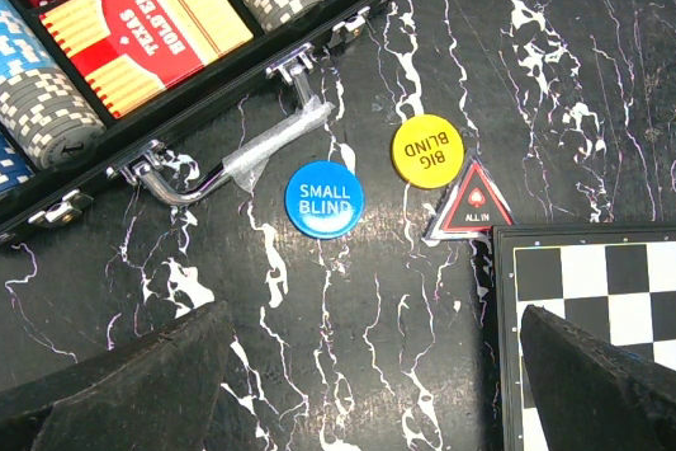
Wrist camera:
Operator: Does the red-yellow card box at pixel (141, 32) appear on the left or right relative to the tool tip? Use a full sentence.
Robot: The lateral correction needed for the red-yellow card box at pixel (141, 32) is to the left.
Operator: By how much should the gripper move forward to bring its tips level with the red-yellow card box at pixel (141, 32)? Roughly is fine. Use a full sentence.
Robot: Projected onto the approach axis, the distance from the fingertips to the red-yellow card box at pixel (141, 32) comes to 0.19 m.
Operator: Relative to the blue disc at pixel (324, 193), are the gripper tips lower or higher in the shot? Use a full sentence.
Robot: The gripper tips are lower in the shot.
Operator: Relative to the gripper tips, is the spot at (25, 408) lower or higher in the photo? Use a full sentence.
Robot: The spot at (25, 408) is lower in the photo.
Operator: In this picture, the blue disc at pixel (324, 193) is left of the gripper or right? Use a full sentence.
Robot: From the hand's current position, the blue disc at pixel (324, 193) is to the left.
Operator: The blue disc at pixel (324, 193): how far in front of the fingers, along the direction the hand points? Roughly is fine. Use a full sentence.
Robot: For the fingertips to be even with the blue disc at pixel (324, 193), the arm must advance 0.15 m.
